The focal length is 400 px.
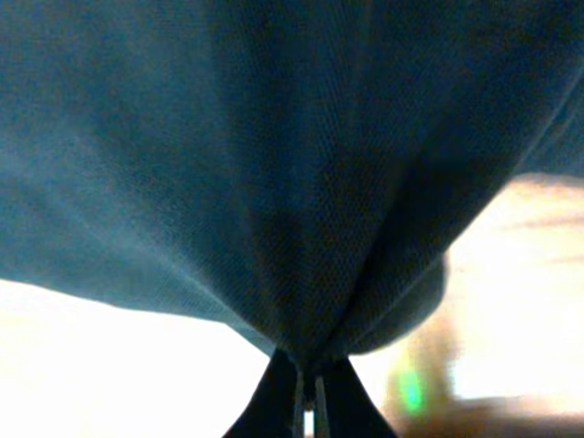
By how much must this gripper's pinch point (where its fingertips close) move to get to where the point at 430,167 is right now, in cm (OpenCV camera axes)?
(4.9, -5.4, 5.3)

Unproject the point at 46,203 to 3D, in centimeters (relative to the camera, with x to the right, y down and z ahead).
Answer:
(-11.8, -0.7, 19.4)

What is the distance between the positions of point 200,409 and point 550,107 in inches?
10.10

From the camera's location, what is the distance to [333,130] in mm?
142

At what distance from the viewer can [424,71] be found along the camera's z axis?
136 millimetres

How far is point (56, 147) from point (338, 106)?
0.124 metres

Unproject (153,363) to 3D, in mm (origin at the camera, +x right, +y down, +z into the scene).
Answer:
(-84, 88, 245)

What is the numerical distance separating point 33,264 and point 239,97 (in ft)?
0.513

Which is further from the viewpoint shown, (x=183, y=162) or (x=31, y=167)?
(x=31, y=167)

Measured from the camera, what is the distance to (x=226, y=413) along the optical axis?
0.259 m

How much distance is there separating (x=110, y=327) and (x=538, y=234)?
9.09 inches

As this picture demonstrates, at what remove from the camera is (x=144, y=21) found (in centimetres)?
14.2

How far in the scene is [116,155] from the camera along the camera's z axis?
16.8cm

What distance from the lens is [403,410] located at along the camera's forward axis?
231 mm

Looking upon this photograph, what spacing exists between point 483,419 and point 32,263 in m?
0.269

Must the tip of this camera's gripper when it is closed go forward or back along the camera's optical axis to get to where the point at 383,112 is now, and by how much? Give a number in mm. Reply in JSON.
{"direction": "forward", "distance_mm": 46}

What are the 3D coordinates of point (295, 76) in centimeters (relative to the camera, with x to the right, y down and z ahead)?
(0.1, -5.0, 13.8)

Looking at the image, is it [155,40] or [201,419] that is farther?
[201,419]

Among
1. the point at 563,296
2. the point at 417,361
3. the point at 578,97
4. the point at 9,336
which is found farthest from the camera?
the point at 9,336

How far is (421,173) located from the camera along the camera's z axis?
0.487 ft

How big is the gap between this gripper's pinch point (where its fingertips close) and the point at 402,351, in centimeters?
13.2

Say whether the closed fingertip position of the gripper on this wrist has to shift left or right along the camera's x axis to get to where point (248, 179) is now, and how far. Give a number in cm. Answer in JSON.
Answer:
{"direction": "left", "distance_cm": 2.0}

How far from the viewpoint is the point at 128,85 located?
0.155 m

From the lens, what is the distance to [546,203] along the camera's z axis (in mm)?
158

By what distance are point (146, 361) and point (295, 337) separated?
0.617 feet

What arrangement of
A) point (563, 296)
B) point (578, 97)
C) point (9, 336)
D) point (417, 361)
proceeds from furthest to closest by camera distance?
1. point (9, 336)
2. point (417, 361)
3. point (563, 296)
4. point (578, 97)

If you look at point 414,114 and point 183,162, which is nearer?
point 414,114
